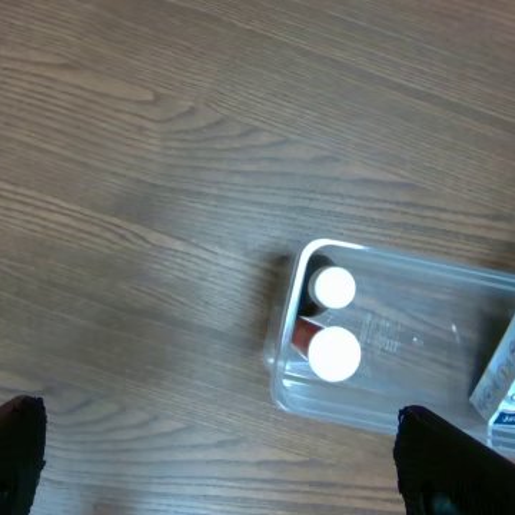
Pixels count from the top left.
width (the white round cap at (334, 351)) (centimetres): 3
distance from camera to the container at (428, 312) (centimetres): 45
